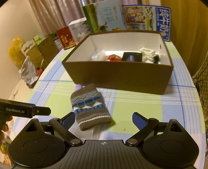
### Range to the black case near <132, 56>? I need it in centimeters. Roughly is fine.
approximately 35 centimeters

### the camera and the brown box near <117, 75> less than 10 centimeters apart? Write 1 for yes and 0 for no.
0

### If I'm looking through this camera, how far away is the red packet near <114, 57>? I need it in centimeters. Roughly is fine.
approximately 40 centimeters

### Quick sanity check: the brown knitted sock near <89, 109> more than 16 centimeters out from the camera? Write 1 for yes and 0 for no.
1

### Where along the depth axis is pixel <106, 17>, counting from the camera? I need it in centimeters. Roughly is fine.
approximately 43 centimeters

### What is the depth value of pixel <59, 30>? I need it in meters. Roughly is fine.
approximately 0.53 meters

